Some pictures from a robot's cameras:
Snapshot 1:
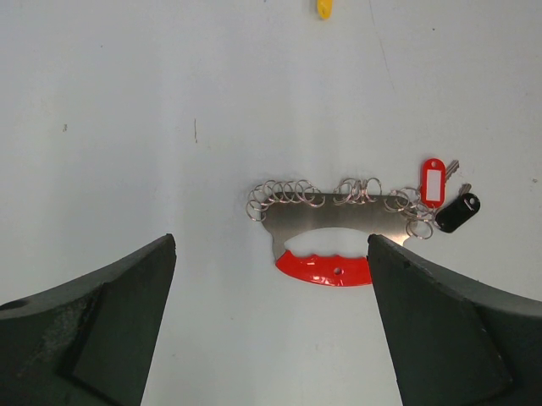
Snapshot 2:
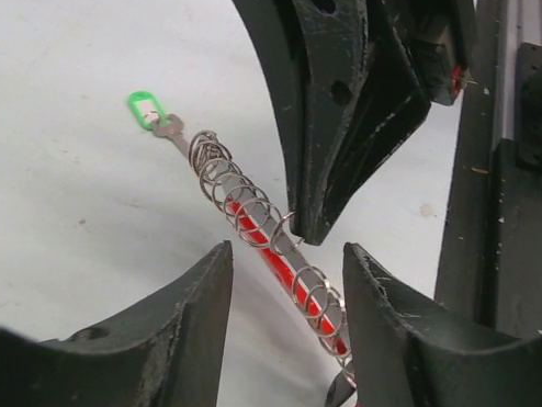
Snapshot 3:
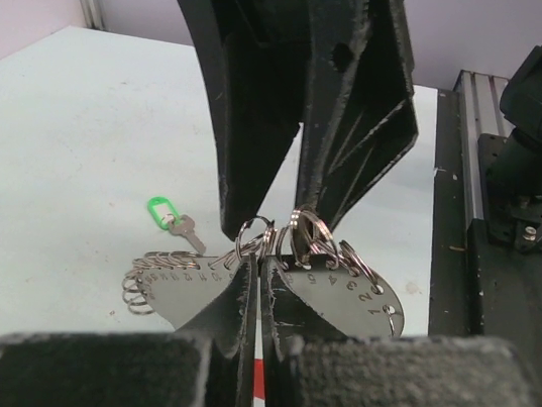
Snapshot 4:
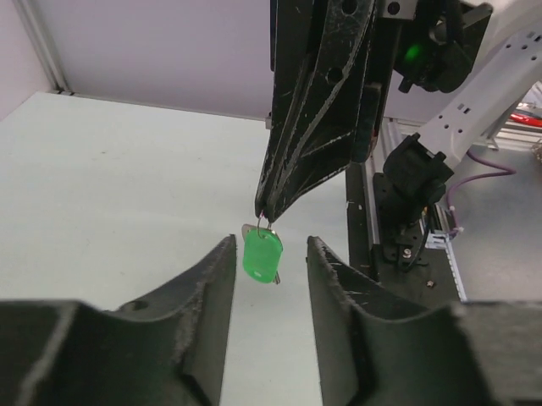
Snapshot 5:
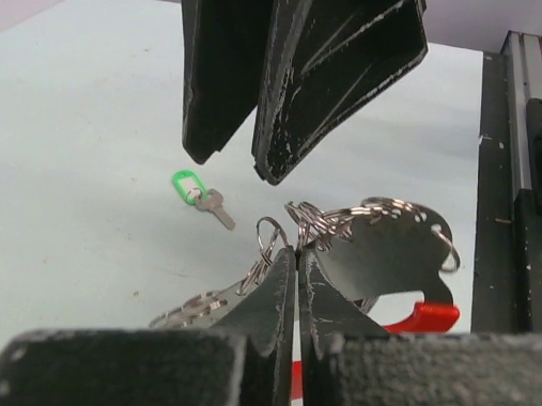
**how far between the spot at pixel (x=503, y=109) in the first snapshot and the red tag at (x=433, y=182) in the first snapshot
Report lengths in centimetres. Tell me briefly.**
Estimated: 10.4 centimeters.

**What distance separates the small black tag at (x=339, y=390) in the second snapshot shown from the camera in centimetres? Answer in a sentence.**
It's about 23.8 centimeters away.

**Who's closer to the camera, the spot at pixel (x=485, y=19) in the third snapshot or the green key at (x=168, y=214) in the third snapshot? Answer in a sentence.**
The green key at (x=168, y=214) in the third snapshot sits closer.

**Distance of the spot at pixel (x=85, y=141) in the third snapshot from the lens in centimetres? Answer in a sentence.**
Its depth is about 48.8 centimeters.

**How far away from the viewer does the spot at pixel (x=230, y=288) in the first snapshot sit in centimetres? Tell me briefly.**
Maybe 31.9 centimeters.

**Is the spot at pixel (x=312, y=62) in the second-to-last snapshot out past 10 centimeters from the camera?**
yes

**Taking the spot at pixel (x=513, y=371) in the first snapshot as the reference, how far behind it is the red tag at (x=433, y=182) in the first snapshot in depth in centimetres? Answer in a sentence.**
Depth difference is 25.7 centimeters.

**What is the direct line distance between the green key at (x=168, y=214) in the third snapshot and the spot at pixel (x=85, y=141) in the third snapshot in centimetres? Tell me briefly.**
Estimated: 18.2 centimeters.

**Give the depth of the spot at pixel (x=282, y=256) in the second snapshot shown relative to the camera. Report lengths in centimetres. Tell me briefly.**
18.9 centimeters from the camera.

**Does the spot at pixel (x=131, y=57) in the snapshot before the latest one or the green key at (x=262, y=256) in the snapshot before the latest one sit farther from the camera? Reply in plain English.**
Looks like the spot at pixel (x=131, y=57) in the snapshot before the latest one.

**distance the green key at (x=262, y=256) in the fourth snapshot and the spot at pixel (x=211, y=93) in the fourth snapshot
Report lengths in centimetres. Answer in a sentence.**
That's roughly 67.5 centimeters.

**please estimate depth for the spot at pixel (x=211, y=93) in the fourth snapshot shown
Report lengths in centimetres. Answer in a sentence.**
It's about 77.0 centimeters away.

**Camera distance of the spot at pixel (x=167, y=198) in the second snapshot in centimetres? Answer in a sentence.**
It's about 32.3 centimeters away.

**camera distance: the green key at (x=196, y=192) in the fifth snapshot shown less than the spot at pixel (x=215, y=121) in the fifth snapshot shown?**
no

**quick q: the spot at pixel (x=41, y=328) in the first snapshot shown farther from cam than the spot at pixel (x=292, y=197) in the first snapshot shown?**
no

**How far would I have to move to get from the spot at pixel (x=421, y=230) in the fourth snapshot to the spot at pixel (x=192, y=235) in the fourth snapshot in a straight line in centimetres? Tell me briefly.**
37.0 centimeters

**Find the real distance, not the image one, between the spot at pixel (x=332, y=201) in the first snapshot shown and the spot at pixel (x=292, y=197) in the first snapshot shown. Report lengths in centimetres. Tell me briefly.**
Looks like 3.9 centimeters.

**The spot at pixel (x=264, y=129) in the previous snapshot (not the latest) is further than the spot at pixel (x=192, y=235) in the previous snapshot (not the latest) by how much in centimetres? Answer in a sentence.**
The spot at pixel (x=264, y=129) in the previous snapshot (not the latest) sits 20.2 centimeters further back.

